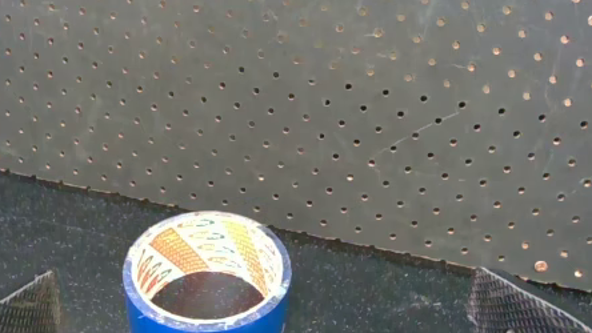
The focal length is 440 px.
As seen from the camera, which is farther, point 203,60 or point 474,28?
point 203,60

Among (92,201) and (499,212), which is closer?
(499,212)

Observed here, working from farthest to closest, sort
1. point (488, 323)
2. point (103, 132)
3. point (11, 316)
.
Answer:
point (103, 132)
point (488, 323)
point (11, 316)

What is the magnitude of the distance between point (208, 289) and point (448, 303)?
16.2cm

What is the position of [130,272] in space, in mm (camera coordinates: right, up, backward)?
(-87, -55, -226)

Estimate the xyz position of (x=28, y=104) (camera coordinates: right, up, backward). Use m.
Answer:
(-0.220, 0.051, -0.342)

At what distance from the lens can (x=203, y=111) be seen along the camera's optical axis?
0.327 metres

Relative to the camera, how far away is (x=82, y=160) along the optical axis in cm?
35.0

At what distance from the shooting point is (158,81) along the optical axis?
324mm

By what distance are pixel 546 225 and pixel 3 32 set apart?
0.435m

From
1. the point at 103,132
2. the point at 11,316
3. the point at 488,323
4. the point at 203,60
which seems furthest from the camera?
the point at 103,132

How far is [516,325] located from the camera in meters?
0.087

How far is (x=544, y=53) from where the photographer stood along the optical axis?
11.50 inches

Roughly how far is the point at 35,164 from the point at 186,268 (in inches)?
7.00

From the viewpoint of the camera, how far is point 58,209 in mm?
332

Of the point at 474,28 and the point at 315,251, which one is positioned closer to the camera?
the point at 474,28

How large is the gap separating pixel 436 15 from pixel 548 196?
148 mm

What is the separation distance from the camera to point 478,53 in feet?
0.972

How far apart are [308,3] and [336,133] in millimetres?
94

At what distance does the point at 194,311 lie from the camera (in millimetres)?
272

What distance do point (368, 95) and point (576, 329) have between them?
0.247 metres

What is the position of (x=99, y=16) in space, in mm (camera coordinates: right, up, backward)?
(-149, 114, -316)

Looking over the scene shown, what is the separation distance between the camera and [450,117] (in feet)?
1.013
